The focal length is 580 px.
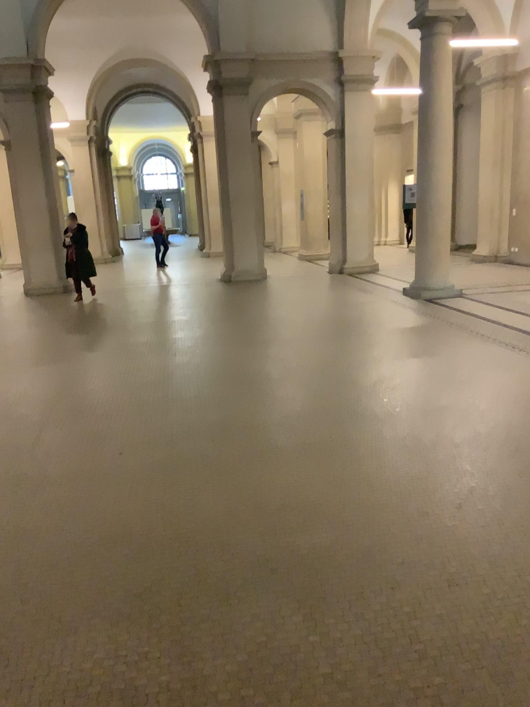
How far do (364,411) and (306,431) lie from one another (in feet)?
1.82

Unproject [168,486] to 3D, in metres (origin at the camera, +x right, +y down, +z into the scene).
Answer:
(-0.55, 0.81, 3.40)

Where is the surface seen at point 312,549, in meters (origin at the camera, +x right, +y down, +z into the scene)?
(0.22, 0.94, 2.70)

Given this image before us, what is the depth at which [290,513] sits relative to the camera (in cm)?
303

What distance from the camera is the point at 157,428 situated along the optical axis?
4305 mm

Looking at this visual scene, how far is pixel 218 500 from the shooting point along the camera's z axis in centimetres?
321

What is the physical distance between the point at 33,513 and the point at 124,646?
125cm

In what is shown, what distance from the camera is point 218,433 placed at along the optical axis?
4164 mm

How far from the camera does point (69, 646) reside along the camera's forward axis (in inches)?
85.3

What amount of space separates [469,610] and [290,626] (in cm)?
69

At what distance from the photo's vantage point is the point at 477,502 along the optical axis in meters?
3.03

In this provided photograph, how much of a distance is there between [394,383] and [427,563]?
254 cm

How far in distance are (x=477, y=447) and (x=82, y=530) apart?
7.88ft

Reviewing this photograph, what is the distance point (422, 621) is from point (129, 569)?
127 centimetres

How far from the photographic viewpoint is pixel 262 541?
9.14ft

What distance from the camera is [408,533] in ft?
9.13

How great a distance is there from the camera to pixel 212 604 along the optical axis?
2.35 m

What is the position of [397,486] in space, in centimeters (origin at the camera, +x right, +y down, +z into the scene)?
(74, 78, 325)
